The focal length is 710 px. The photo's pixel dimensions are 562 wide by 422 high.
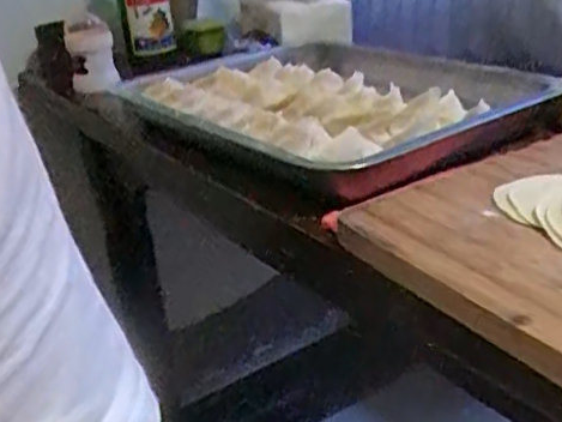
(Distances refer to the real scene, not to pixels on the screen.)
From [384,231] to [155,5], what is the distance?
667 millimetres

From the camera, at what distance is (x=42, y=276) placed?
0.880ft

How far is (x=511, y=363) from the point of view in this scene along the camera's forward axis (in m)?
0.32

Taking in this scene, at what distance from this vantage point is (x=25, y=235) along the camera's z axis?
25.9cm

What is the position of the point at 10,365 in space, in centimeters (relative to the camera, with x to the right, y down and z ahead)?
(-9.6, 5.5, 25.7)

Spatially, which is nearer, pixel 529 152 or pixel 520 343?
pixel 520 343

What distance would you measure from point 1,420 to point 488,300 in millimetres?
208

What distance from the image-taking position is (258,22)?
34.99 inches

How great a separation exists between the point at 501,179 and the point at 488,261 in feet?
0.39

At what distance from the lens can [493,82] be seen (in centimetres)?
68.3

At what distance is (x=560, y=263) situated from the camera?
0.34m

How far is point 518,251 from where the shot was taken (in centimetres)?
34.8

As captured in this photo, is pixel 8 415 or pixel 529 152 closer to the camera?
pixel 8 415

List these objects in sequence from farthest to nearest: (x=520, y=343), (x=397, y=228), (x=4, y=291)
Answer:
(x=397, y=228)
(x=520, y=343)
(x=4, y=291)

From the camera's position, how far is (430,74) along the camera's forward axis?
2.293ft

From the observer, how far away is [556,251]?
0.35 m

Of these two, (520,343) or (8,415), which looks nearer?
(8,415)

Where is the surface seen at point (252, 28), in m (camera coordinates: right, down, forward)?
(-0.036, -0.232, 0.897)

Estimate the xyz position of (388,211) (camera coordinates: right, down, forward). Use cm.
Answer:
(6.3, 0.0, 40.9)

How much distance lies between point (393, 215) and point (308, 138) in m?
0.15

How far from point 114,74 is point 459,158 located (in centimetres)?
52.3

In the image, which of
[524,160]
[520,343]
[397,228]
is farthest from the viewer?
[524,160]

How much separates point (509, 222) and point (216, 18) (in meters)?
0.80
